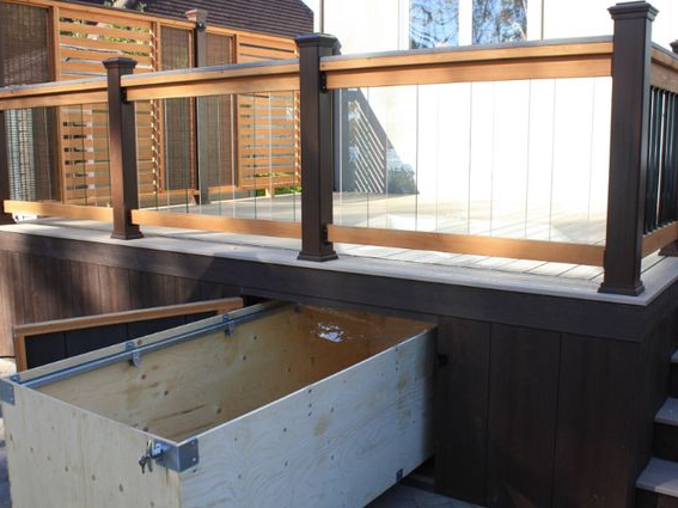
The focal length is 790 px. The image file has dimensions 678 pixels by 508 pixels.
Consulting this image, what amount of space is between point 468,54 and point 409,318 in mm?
1117

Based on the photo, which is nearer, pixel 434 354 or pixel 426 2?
pixel 434 354

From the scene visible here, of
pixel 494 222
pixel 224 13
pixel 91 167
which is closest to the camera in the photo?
pixel 494 222

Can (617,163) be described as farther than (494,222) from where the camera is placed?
No

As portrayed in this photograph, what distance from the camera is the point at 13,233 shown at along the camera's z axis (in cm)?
531

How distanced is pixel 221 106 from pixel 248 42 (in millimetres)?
1147

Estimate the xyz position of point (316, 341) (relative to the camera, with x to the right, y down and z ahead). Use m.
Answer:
(-0.11, 0.44, 3.99)

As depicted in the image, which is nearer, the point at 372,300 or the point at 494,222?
the point at 372,300

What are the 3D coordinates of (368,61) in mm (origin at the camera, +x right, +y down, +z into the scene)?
(127, -822, 3402)

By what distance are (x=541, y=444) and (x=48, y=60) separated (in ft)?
15.8

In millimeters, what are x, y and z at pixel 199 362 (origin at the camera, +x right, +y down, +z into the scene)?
(-593, 461, 3344)

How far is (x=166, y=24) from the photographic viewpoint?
694cm

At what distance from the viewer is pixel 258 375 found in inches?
145

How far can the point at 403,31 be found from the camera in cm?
673

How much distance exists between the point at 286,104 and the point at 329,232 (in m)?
3.42

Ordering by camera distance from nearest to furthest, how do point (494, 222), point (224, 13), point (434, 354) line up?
1. point (434, 354)
2. point (494, 222)
3. point (224, 13)

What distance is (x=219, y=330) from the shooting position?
3422 millimetres

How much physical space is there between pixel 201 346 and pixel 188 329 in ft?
0.34

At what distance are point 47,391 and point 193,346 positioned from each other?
74cm

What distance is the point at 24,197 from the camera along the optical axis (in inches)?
236

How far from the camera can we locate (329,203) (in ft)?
12.2

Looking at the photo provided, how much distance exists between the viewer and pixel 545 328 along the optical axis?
304cm

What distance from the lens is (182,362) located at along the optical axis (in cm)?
326
